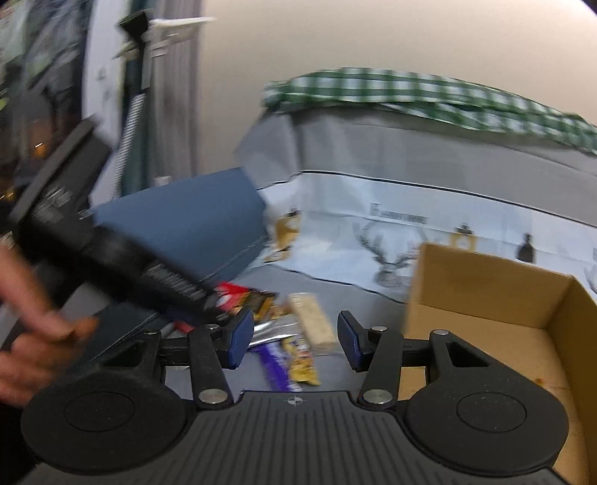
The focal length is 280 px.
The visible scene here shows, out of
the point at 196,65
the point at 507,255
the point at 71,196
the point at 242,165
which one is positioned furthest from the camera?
the point at 196,65

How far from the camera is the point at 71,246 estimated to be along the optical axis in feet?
0.395

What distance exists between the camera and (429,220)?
56.2cm

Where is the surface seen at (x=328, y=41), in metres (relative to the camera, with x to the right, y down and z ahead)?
(0.097, -0.628, 0.662)

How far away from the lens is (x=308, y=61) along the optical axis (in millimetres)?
711

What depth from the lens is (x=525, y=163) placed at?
1.472 ft

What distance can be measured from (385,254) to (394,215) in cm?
9.0

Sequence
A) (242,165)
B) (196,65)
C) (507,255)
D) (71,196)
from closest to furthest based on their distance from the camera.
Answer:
1. (71,196)
2. (507,255)
3. (242,165)
4. (196,65)

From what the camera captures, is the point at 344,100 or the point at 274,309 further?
the point at 344,100

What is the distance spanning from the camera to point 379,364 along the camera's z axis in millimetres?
72

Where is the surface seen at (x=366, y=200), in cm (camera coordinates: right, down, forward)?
(15.7, -11.2, 59.8)

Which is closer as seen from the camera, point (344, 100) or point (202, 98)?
point (344, 100)

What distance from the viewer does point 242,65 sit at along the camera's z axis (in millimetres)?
793

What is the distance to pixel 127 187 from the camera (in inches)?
30.28

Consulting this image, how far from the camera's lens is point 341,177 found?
1.981 ft

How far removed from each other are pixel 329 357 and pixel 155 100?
788 mm

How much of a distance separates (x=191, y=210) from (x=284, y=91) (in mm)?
377

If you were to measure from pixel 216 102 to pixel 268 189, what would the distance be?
565 millimetres

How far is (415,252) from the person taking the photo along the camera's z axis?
573 millimetres

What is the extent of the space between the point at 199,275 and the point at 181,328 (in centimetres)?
9.2

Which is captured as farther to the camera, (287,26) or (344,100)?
(287,26)

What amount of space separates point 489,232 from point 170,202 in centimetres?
63.1

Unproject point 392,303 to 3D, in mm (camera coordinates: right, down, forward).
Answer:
(163, 89, 446)
